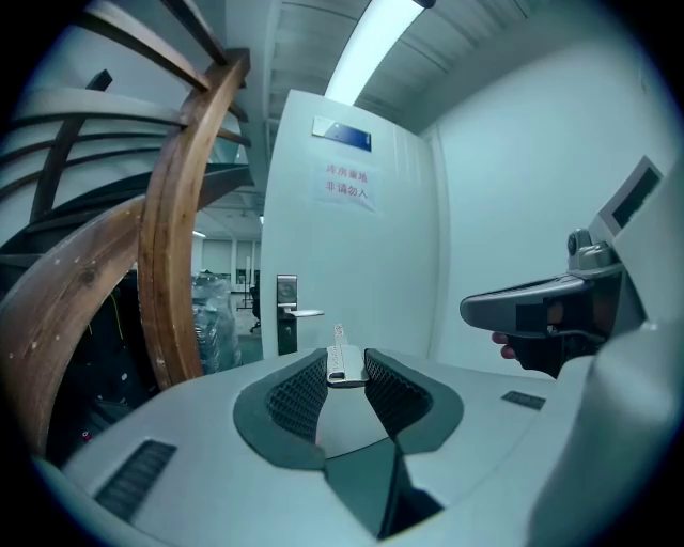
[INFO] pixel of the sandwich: No sandwich visible
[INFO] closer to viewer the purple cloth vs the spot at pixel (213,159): Not in frame
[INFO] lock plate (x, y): (285,313)
